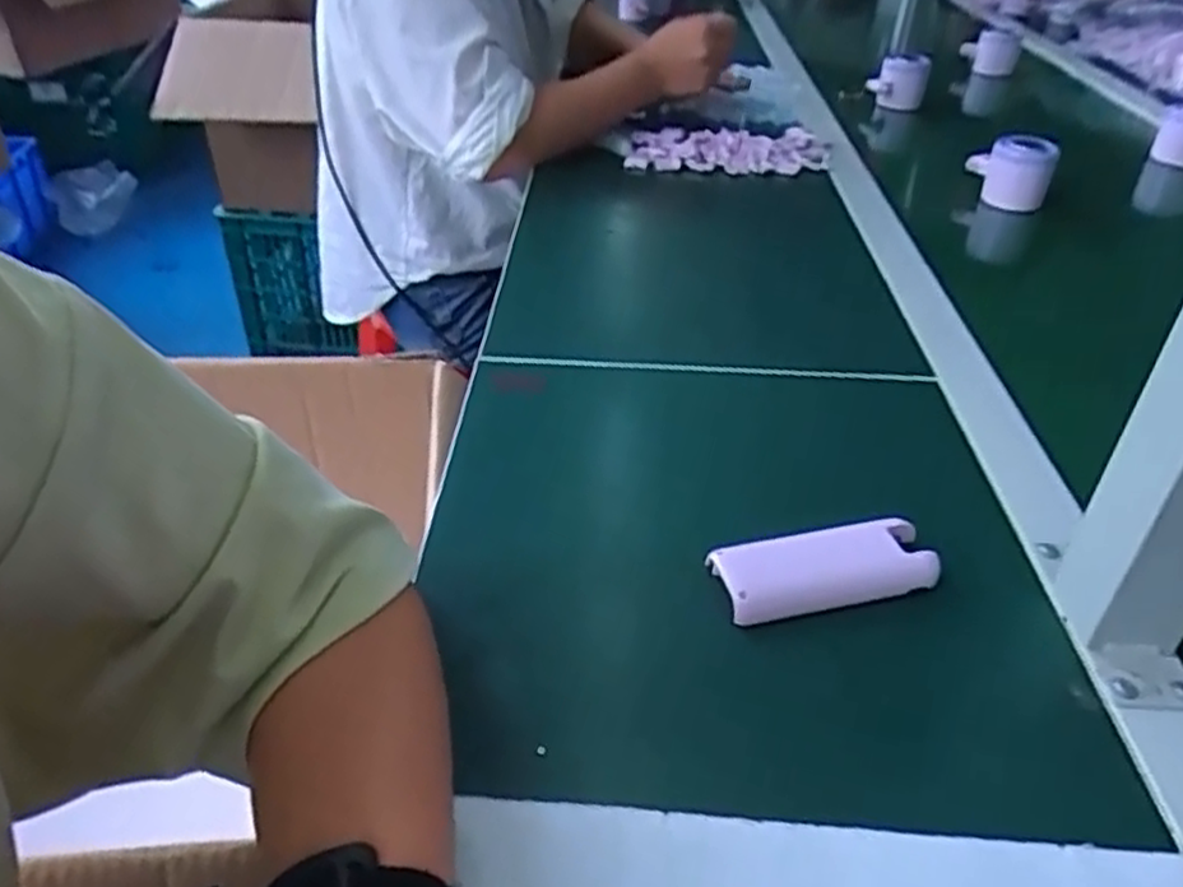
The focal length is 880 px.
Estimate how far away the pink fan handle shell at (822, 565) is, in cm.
41.3
